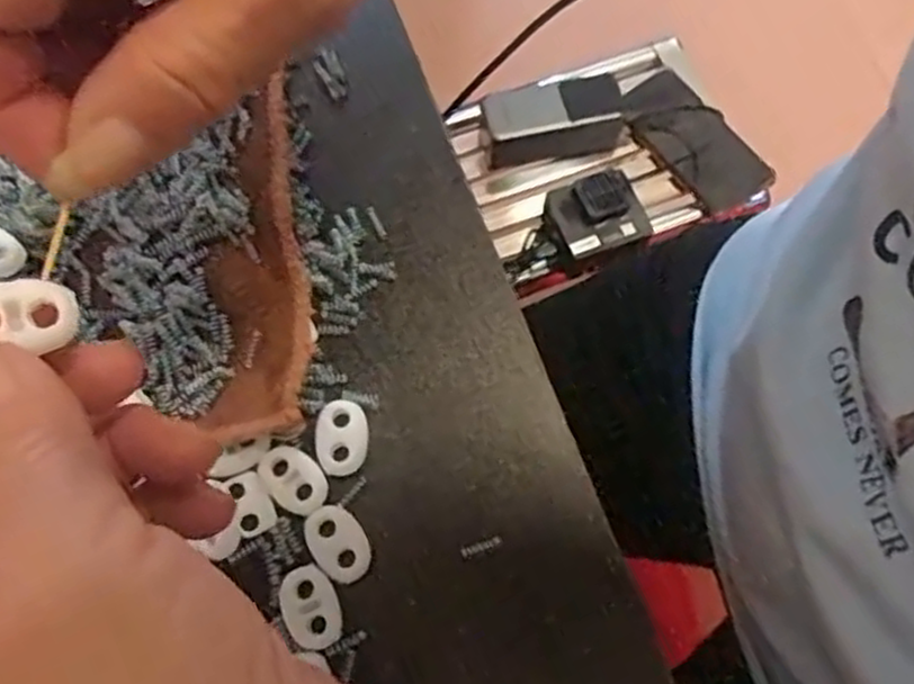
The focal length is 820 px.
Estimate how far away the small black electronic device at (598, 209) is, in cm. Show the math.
Endpoints: (550, 233), (638, 198)
Actual size ≈ 8.3 cm
Size in the image = √((638 - 550)² + (233 - 198)²) = 95 px
Distance = focal length · actual size / size in the image = 820 · 8.3 / 95 = 71.6 cm
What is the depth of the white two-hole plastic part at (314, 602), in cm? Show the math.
Endpoints: (310, 564), (310, 650)
Actual size ≈ 2.4 cm
Size in the image = 650 - 564 = 86 px
Distance = focal length · actual size / size in the image = 820 · 2.4 / 86 = 22.9 cm
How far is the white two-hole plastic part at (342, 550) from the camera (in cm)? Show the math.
Endpoints: (318, 508), (359, 580)
Actual size ≈ 2.3 cm
Size in the image = √((359 - 318)² + (580 - 508)²) = 83 px
Distance = focal length · actual size / size in the image = 820 · 2.3 / 83 = 22.7 cm
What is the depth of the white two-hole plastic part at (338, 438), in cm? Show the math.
Endpoints: (341, 399), (341, 477)
Actual size ≈ 2.3 cm
Size in the image = 477 - 399 = 78 px
Distance = focal length · actual size / size in the image = 820 · 2.3 / 78 = 24.2 cm
